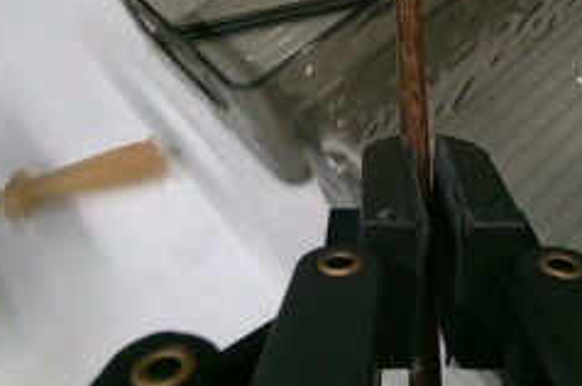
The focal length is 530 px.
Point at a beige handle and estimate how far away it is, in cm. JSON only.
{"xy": [130, 164], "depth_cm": 26.0}
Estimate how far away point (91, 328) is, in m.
0.230
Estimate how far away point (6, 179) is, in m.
0.282
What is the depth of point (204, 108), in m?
0.292
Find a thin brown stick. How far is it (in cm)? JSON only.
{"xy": [426, 379], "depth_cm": 8.4}
